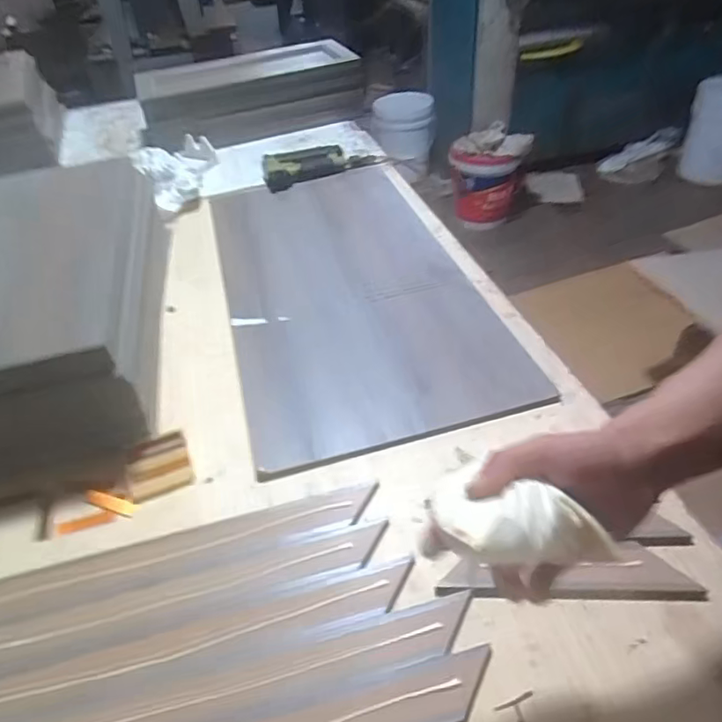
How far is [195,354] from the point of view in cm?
76.5

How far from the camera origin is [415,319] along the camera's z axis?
32.06 inches

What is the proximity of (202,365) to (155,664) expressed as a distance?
1.242ft

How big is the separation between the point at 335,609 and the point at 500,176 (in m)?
2.340

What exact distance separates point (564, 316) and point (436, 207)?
3.376 ft

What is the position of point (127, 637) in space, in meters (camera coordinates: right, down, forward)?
(-0.207, 0.243, 0.490)

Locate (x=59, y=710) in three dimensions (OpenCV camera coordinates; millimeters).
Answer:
(-247, 284, 453)

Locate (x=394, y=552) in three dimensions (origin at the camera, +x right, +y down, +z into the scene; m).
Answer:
(0.031, 0.182, 0.540)

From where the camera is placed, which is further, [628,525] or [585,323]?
[585,323]

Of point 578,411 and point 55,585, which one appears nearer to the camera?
point 55,585

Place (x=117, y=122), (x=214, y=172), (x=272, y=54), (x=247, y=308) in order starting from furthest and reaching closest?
1. (x=117, y=122)
2. (x=272, y=54)
3. (x=214, y=172)
4. (x=247, y=308)

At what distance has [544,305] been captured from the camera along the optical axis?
84.15 inches

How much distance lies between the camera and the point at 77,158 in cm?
136.2

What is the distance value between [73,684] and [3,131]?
1.197m

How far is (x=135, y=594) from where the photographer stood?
0.515 m

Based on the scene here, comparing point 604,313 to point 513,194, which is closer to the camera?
point 604,313

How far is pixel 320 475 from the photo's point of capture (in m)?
0.609

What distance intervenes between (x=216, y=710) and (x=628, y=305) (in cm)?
204.8

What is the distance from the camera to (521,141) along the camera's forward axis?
2495 millimetres

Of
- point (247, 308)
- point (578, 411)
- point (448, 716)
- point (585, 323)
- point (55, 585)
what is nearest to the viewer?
point (448, 716)

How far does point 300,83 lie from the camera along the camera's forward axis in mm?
1326

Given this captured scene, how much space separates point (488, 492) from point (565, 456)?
59 millimetres

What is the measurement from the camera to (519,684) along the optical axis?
0.458m
